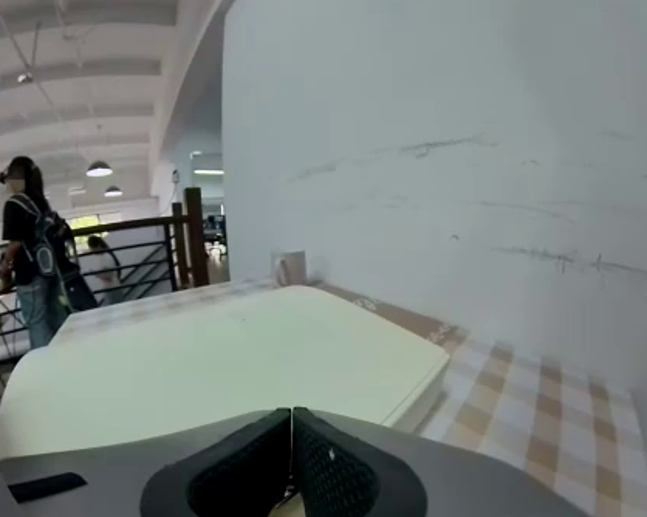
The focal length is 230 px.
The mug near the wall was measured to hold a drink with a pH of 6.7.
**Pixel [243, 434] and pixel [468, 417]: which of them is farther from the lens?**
pixel [468, 417]

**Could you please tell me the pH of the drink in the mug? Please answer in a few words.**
A pH of 6.7

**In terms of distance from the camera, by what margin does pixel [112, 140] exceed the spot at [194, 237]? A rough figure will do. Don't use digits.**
sixty-six inches

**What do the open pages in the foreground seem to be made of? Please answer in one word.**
Paper

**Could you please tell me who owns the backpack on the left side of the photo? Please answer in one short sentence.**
I'm sorry, but the photo can't tell me who owns the backpack.

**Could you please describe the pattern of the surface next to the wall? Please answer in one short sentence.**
The surface has a brown and white checked pattern.

